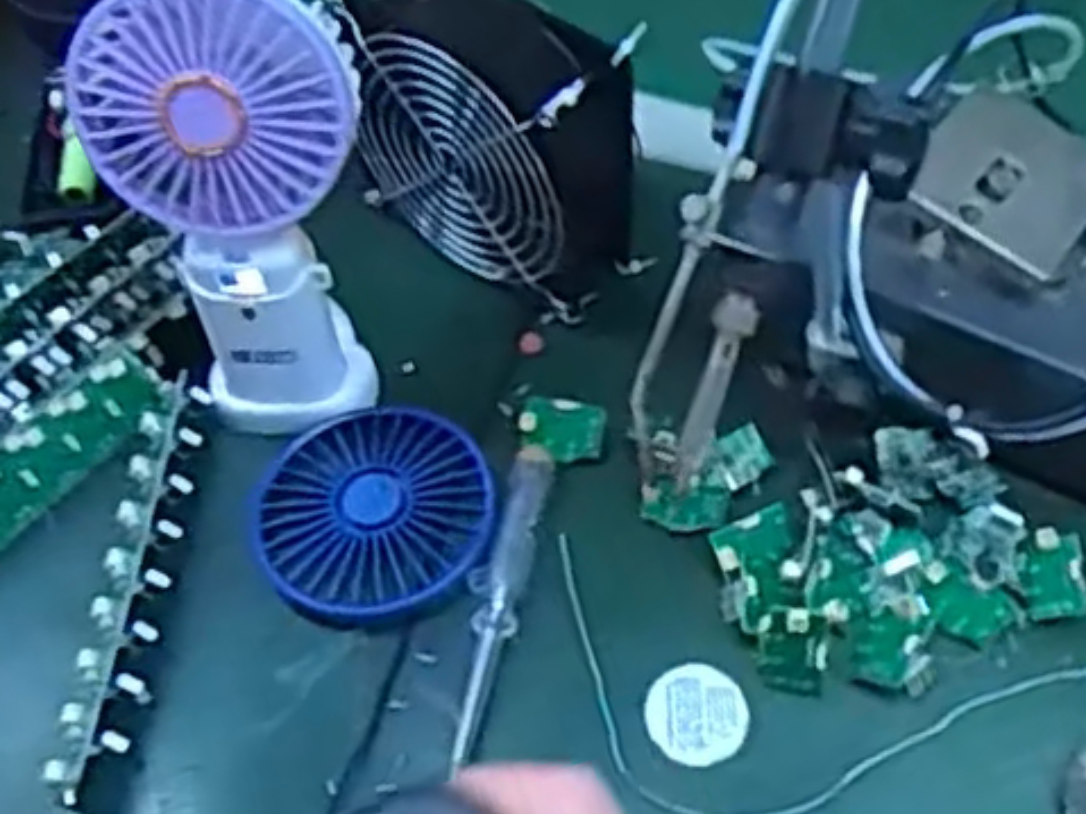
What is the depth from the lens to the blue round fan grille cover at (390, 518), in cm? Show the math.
Edges: (253, 513), (497, 513)
Actual size across the line of sight ≈ 8.9 cm
Size in the image = 497 - 253 = 244 px
Focal length ≈ 1390 px
Distance = focal length · actual size / size in the image = 1390 · 8.9 / 244 = 50.7 cm
